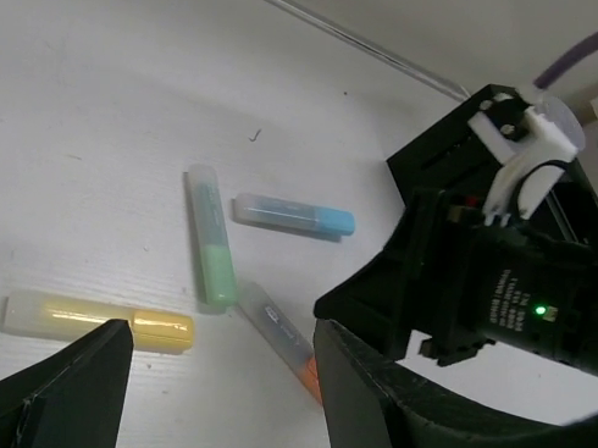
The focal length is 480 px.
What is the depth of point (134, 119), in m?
0.379
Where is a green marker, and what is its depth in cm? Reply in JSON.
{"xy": [203, 178], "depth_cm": 38.0}
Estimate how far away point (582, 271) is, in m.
0.218
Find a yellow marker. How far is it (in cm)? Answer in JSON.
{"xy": [34, 313], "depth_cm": 28.5}
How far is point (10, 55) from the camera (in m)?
0.343
